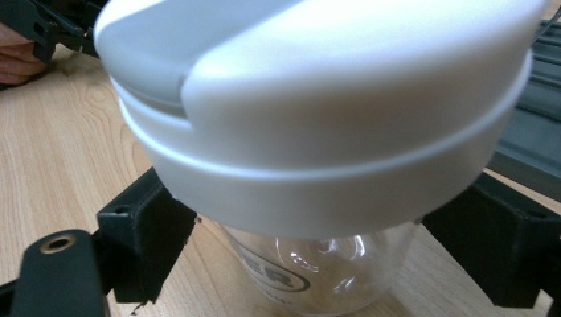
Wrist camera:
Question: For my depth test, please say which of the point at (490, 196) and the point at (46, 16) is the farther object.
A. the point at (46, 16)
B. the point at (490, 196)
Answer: A. the point at (46, 16)

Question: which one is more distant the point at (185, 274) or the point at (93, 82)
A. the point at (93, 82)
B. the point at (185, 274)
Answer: A. the point at (93, 82)

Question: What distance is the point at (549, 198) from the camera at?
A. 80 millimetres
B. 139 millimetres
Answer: B. 139 millimetres

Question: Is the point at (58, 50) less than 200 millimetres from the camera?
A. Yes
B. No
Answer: B. No

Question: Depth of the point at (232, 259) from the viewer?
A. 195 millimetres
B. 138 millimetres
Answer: B. 138 millimetres

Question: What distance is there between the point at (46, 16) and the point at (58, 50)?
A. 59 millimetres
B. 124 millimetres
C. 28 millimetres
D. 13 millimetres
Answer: B. 124 millimetres

